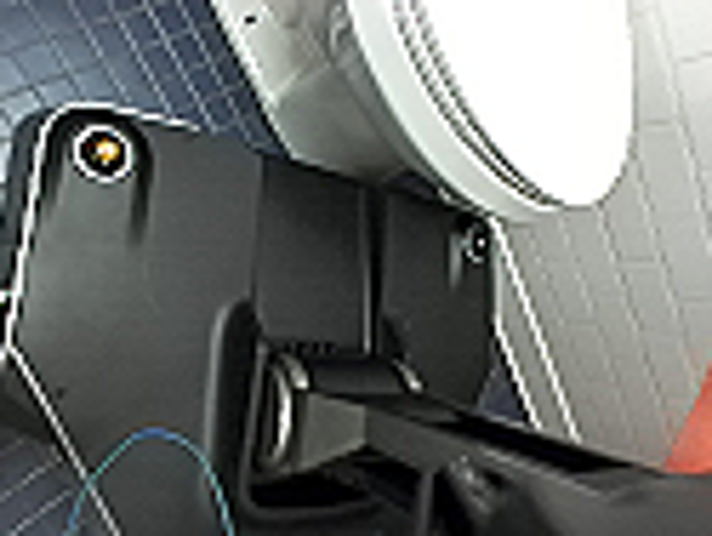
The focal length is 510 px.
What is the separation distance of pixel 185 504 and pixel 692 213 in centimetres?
81.2

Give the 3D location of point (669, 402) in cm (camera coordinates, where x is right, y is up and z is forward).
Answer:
(61.9, -26.5, 100.1)

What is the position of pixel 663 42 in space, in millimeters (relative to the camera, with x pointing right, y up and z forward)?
(418, 306, 702)

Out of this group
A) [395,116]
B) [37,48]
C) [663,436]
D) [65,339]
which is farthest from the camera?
[663,436]

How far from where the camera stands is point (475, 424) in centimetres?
42.6

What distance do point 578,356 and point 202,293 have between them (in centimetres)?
88.3

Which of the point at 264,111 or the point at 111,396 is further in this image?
the point at 264,111

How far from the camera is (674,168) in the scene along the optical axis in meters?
0.77

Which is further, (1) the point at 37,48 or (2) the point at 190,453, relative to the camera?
(1) the point at 37,48

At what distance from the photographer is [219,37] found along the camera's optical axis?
87.0 cm

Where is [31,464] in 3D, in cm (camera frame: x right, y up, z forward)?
(-45.9, -27.8, 70.7)

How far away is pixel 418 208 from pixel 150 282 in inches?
15.30

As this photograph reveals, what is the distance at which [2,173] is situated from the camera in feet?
2.28

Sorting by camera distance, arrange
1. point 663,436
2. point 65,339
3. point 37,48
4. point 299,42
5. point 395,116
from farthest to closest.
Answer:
point 663,436 > point 299,42 > point 37,48 > point 395,116 > point 65,339

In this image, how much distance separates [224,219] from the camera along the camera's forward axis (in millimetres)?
576

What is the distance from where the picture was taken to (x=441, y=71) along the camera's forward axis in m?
0.53

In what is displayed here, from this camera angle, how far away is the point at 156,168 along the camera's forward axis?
1.760ft

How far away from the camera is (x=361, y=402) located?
1.486 feet

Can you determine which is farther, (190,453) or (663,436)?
(663,436)

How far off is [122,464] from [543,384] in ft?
3.39

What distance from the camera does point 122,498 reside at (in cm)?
47.2

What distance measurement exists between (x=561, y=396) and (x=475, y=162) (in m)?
0.85

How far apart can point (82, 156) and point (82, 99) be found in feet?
1.06
